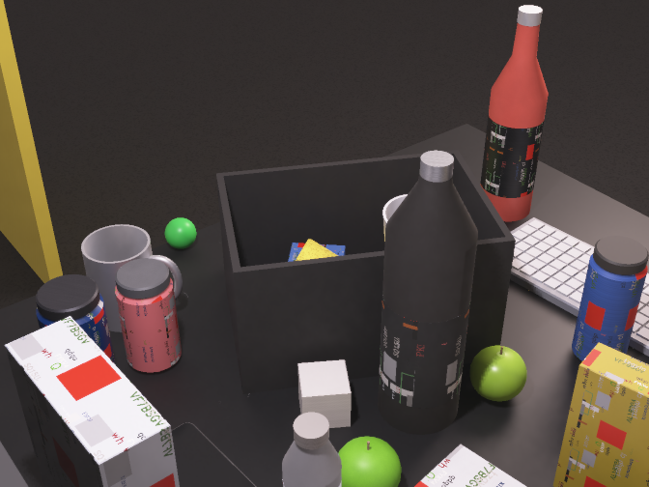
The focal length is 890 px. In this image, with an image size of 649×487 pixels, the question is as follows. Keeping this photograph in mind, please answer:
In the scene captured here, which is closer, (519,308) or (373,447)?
(373,447)

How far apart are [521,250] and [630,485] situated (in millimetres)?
431

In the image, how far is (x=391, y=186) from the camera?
110.2 centimetres

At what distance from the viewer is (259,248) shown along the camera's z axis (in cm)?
111.8

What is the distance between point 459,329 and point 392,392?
0.353 feet

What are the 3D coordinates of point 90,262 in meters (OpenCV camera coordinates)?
(-0.271, 0.022, 1.028)

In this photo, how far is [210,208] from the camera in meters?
2.449

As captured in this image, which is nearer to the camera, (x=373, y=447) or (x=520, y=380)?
(x=373, y=447)

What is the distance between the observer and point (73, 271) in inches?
87.20

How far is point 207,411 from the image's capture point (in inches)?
38.20

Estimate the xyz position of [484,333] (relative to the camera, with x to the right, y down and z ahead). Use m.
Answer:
(0.182, 0.103, 1.008)

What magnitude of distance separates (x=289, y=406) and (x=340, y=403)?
7.4 cm

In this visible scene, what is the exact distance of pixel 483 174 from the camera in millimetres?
1265

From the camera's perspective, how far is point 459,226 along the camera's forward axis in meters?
0.811

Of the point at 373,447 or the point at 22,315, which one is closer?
the point at 373,447

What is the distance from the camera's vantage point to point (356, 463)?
0.836 m

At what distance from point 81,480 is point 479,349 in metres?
0.483

